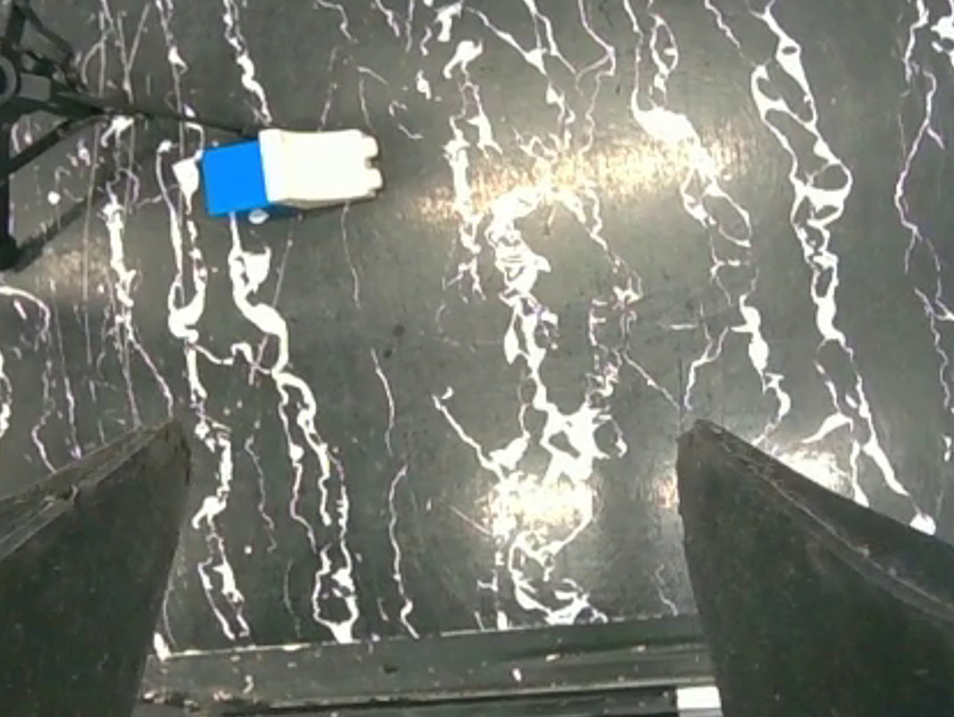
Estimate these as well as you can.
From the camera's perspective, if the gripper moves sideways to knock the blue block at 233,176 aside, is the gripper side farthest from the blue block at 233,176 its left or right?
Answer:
right
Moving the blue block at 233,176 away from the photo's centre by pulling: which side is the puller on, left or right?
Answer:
left
